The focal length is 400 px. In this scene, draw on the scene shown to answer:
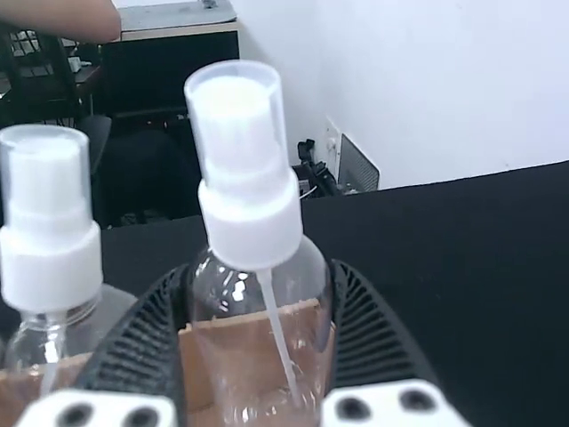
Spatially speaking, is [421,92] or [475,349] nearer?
[475,349]

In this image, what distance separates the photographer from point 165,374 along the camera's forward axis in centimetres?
8.8

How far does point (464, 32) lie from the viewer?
642 mm

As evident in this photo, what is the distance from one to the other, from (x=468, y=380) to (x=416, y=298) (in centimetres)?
5.5

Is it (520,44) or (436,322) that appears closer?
(436,322)

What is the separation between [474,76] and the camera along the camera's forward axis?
0.641 metres

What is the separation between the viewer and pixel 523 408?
0.195 meters

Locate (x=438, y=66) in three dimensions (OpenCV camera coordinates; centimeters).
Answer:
(28.3, -25.5, 72.1)

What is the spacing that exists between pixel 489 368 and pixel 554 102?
44.1cm

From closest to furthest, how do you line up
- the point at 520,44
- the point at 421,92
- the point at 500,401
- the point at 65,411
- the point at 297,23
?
the point at 65,411 → the point at 500,401 → the point at 520,44 → the point at 421,92 → the point at 297,23

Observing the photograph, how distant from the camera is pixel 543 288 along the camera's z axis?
0.827 feet

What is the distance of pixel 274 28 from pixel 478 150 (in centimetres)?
89.3

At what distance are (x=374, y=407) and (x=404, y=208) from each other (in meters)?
0.258

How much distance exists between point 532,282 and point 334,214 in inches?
5.46

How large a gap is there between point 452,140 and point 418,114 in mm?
112

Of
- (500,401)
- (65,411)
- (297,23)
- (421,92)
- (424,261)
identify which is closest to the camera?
(65,411)

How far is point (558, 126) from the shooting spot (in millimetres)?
512

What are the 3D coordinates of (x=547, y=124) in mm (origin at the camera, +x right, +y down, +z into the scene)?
(350, -111, 530)

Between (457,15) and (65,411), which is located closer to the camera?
(65,411)

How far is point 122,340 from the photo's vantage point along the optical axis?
95mm

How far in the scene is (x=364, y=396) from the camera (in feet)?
0.259

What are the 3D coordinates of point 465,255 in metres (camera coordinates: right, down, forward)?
(0.126, 0.031, 0.276)

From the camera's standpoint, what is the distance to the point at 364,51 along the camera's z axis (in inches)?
37.89
